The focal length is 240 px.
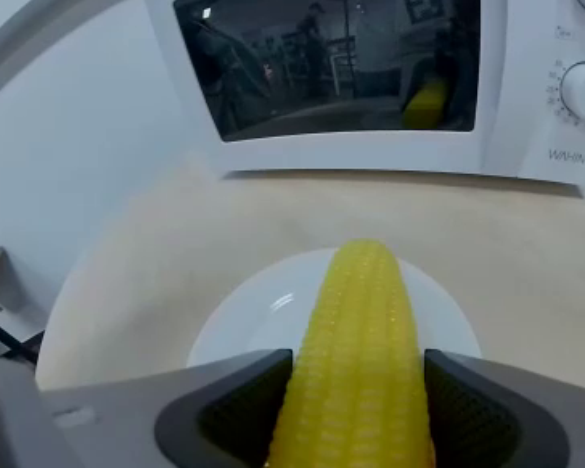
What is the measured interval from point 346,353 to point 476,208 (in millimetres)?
168

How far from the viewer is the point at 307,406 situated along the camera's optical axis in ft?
0.23

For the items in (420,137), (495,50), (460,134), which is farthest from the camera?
(420,137)

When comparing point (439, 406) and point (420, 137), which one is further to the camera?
point (420, 137)

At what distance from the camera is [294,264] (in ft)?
0.56

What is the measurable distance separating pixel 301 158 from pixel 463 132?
0.16 m

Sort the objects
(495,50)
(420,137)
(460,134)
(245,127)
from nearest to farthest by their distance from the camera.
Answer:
1. (495,50)
2. (460,134)
3. (420,137)
4. (245,127)

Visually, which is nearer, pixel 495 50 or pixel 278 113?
pixel 495 50

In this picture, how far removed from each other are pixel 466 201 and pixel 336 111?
5.55 inches

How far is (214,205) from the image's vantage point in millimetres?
302

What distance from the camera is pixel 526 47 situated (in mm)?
84

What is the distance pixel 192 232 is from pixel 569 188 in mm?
395

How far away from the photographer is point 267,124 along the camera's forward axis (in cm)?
25.1

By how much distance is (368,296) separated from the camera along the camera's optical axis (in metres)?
0.10

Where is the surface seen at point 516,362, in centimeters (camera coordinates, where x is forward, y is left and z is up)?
(8.0, -10.9, -6.8)

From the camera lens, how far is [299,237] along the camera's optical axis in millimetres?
207

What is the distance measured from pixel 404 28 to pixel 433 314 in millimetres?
194

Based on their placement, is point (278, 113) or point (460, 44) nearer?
point (460, 44)

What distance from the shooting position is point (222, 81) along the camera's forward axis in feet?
0.78

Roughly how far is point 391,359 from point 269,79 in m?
0.24

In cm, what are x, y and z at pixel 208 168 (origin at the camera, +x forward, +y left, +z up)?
(41.4, 14.5, 11.0)

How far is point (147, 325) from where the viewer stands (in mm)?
192

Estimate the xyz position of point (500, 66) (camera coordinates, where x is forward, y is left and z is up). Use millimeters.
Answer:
(103, -128, 115)
